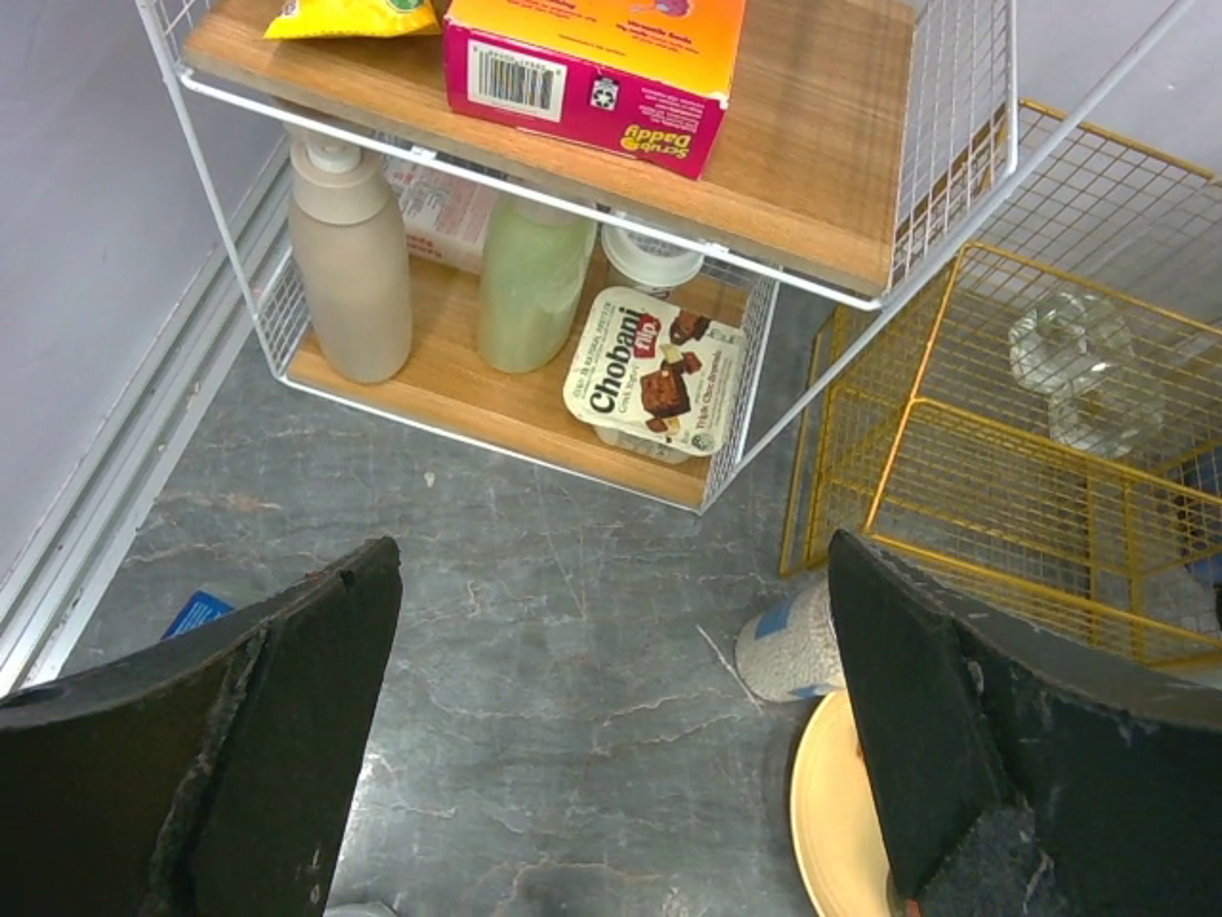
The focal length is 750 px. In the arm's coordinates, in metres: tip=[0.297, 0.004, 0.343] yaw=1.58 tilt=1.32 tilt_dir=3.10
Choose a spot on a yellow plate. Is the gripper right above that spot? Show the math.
Yellow plate: pixel (833, 820)
Spot straight below the gripper: (498, 729)
Error right in the picture ≈ 0.206 m
Error up in the picture ≈ -0.049 m
Picture right, in the arm's axes = (cos(yaw), sin(yaw)) = (cos(1.58), sin(1.58)) = (-0.009, 1.000)
Picture up, in the arm's axes = (-sin(yaw), cos(yaw)) = (-1.000, -0.009)
Move = error right · picture right + error up · picture up = 0.206 · (-0.009, 1.000) + (-0.049) · (-1.000, -0.009) = (0.047, 0.206) m
Goal = tip + move = (0.297, 0.004) + (0.047, 0.206) = (0.344, 0.210) m
Distance to move = √(0.047² + 0.206²) = 0.211 m
Lined up (within 0.02 m)? 0.211 ≥ 0.02, so no
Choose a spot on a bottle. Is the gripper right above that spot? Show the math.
Bottle: pixel (346, 224)
Spot straight below the gripper: (498, 729)
Error right in the picture ≈ -0.102 m
Error up in the picture ≈ 0.223 m
Picture right, in the arm's axes = (cos(yaw), sin(yaw)) = (cos(1.58), sin(1.58)) = (-0.009, 1.000)
Picture up, in the arm's axes = (-sin(yaw), cos(yaw)) = (-1.000, -0.009)
Move = error right · picture right + error up · picture up = -0.102 · (-0.009, 1.000) + 0.223 · (-1.000, -0.009) = (-0.222, -0.104) m
Goal = tip + move = (0.297, 0.004) + (-0.222, -0.104) = (0.075, -0.100) m
Distance to move = √((-0.222)² + (-0.104)²) = 0.245 m
Lined up (within 0.02 m)? 0.245 ≥ 0.02, so no
